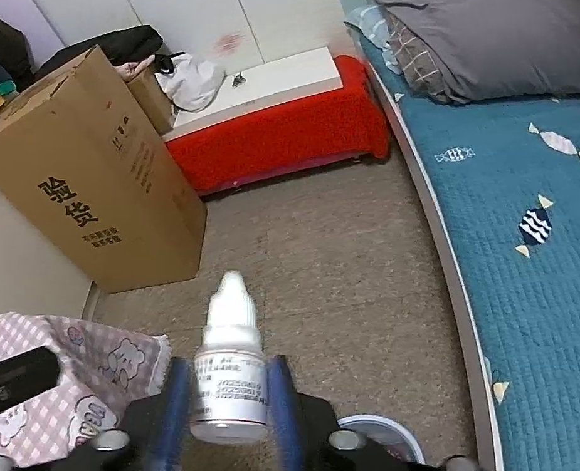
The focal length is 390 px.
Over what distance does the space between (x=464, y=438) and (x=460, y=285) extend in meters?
0.45

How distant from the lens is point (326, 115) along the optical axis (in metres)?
1.32

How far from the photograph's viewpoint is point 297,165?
148.5 centimetres

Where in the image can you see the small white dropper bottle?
[230,379]

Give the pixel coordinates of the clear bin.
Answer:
[377,426]

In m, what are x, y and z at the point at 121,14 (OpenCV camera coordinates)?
(-0.634, -0.920, 1.279)

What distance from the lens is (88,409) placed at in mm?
357

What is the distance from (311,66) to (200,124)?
18.81 inches

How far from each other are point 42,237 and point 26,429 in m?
1.07

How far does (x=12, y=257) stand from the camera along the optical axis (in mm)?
1052

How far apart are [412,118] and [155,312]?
108.1 centimetres

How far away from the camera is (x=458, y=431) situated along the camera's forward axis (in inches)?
32.18

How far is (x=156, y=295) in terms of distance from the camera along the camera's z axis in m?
1.39

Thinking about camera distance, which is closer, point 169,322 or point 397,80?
point 397,80

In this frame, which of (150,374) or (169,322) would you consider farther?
(169,322)

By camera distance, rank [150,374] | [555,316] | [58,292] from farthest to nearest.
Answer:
[58,292]
[150,374]
[555,316]

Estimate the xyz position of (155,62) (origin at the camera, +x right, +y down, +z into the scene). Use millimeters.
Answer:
(-484, -674, 1310)

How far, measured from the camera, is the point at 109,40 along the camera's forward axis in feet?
4.04

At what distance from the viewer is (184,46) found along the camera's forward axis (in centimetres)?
143.2
